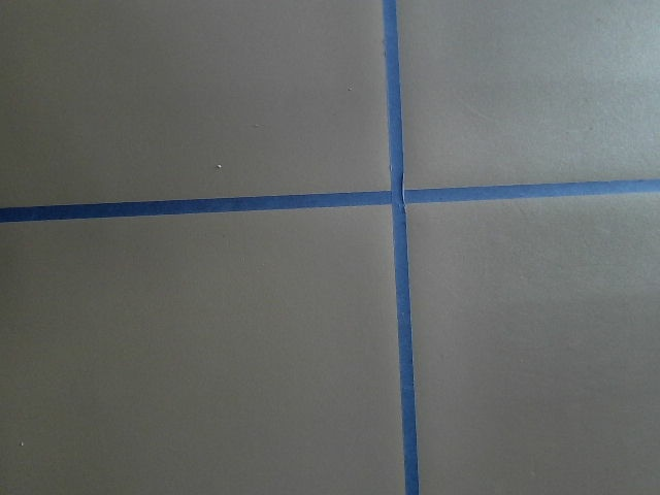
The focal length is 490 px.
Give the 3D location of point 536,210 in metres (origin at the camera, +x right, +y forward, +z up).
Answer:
(0.158, 0.372, 0.035)

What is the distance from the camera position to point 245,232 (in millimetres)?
357

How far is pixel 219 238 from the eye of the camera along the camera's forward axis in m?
0.36

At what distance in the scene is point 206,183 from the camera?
1.163ft

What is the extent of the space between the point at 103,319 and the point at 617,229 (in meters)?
0.39

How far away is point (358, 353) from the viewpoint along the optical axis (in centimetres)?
36.4

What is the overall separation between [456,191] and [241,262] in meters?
0.17

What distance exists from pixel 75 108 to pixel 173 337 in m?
0.18

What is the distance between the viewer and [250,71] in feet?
1.17

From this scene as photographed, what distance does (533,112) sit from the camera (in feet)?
1.21

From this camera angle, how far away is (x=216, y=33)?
35.3cm

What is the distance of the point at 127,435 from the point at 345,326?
0.18 m

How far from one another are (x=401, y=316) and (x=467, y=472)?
13.1 centimetres

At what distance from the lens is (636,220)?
1.238 feet

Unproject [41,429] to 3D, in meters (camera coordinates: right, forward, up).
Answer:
(-0.208, 0.349, -0.125)

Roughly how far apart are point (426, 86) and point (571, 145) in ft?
0.40

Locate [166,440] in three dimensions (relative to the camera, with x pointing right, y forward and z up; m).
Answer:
(-0.120, 0.355, -0.135)

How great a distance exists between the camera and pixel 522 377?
1.223ft
